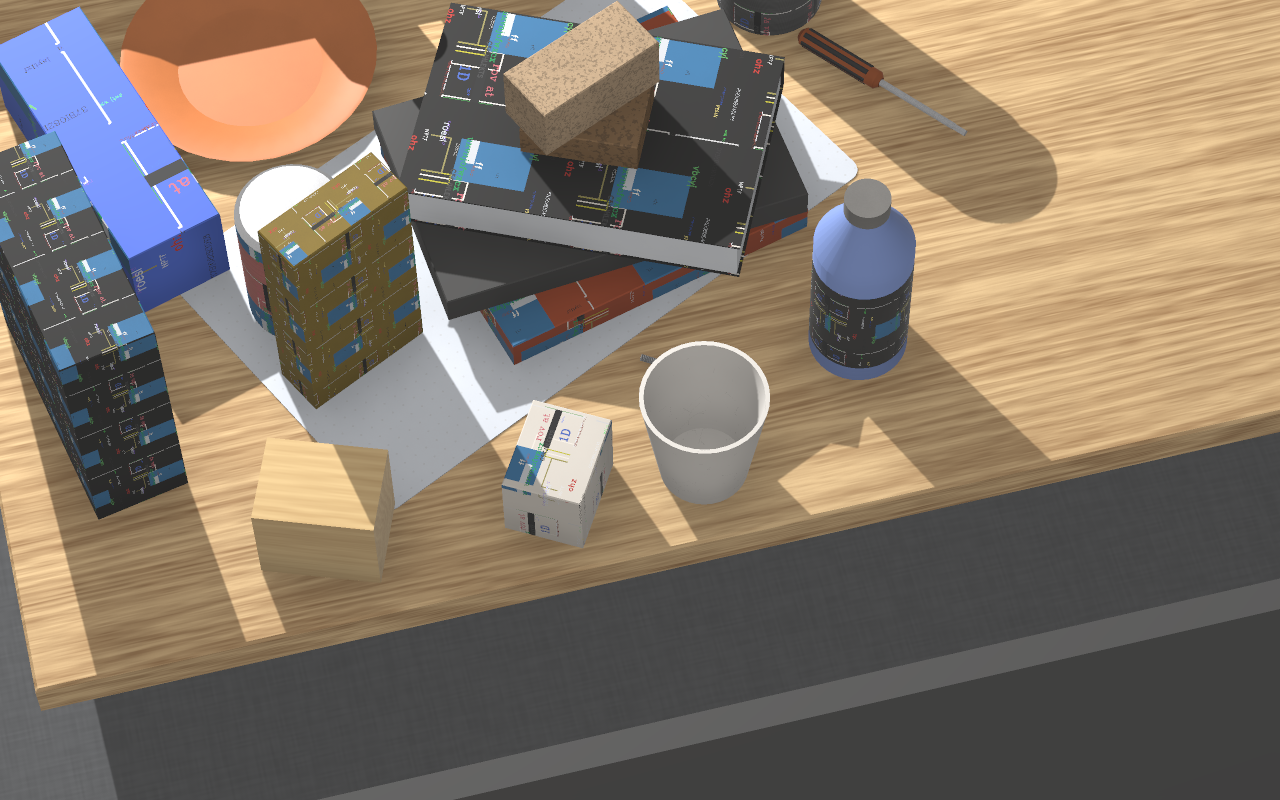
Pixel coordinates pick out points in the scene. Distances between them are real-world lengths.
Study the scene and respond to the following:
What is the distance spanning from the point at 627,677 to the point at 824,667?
16.5cm

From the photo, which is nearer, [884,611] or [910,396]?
[910,396]

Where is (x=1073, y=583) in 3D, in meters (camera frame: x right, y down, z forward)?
(0.367, 0.155, 3.270)

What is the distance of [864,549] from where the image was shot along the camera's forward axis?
3288mm

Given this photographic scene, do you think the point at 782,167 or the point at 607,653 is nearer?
the point at 782,167

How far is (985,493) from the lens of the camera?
254.5 centimetres

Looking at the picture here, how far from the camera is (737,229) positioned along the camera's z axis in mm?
2531

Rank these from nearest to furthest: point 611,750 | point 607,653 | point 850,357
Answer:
point 611,750
point 850,357
point 607,653

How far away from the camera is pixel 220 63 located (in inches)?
106.30

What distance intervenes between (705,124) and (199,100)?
1.204ft

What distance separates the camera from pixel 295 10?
272.0cm

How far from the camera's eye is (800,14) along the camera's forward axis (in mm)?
2695

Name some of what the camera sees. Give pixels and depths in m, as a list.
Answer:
- cup (704,418): 2.537 m
- plate (249,71): 2.696 m

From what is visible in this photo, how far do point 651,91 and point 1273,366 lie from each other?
45.2 centimetres

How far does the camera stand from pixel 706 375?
250.3cm

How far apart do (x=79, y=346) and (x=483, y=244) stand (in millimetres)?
321

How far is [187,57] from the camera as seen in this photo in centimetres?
270.3

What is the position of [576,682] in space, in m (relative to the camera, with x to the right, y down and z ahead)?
(-0.053, 0.236, 3.226)
